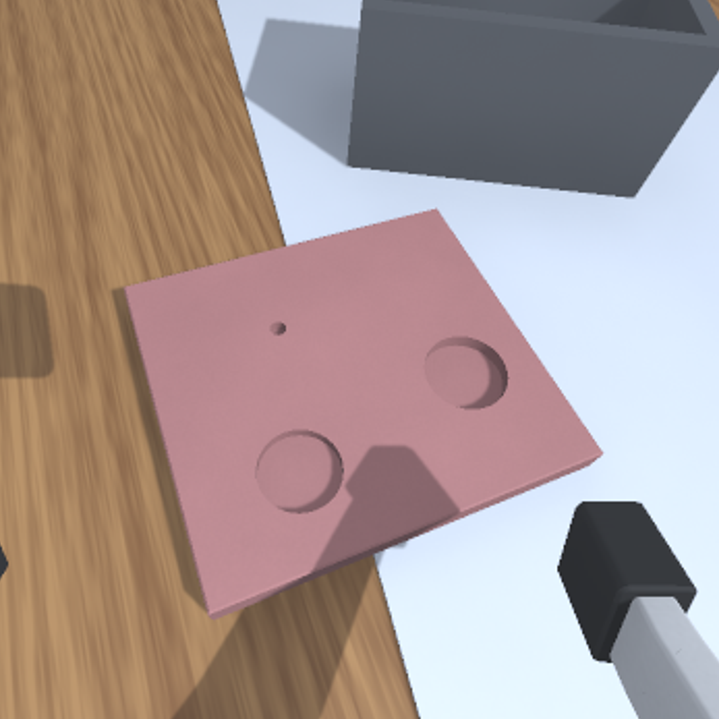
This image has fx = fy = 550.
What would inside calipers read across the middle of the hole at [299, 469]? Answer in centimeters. Approx. 1.9cm
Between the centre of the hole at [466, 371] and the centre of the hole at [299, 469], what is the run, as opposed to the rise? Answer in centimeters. Approx. 4.9cm
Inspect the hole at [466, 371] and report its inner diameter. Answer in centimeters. Approx. 2.1cm
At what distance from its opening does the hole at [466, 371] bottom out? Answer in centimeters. Approx. 0.4cm
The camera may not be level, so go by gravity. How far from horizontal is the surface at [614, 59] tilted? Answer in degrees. Approx. 90°
